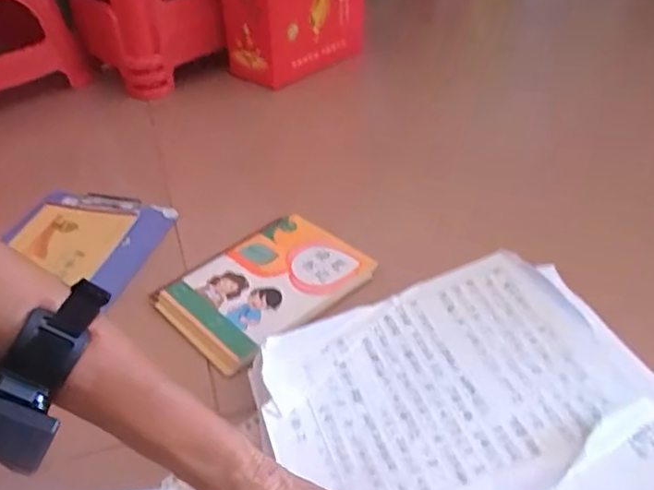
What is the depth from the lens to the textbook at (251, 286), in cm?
63.4
